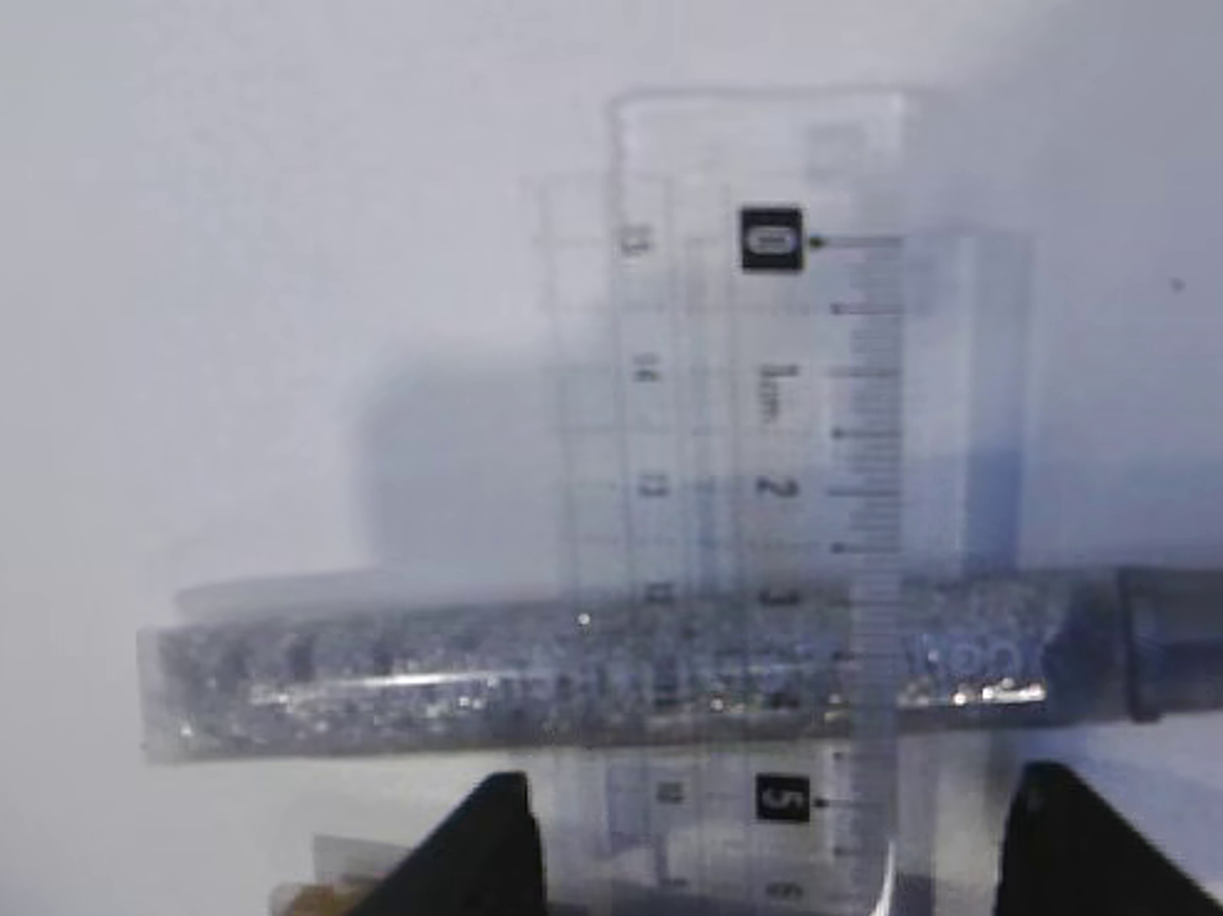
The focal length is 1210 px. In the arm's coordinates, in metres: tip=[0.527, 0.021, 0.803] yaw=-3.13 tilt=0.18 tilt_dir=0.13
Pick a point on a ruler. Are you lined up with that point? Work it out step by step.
Ruler: at (751, 496)
Where the gripper would land: (764, 796)
Error right in the image ~ -0.003 m
Error up in the image ~ 0.030 m
Image right, in the arm's axes = (cos(yaw), sin(yaw)) = (cos(-3.13), sin(-3.13)) = (-1.000, -0.012)
Image up, in the arm's axes = (-sin(yaw), cos(yaw)) = (0.012, -1.000)
Move = error right * image right + error up * image up = -0.003 * (-1.000, -0.012) + 0.030 * (0.012, -1.000) = (0.003, -0.030) m
Goal = tip + move = (0.527, 0.021) + (0.003, -0.030) = (0.530, -0.009) m
Distance to move = sqrt(0.003**2 + (-0.030)**2) = 0.030 m
Lined up (within 0.02 m)? 0.030 >= 0.02, so no
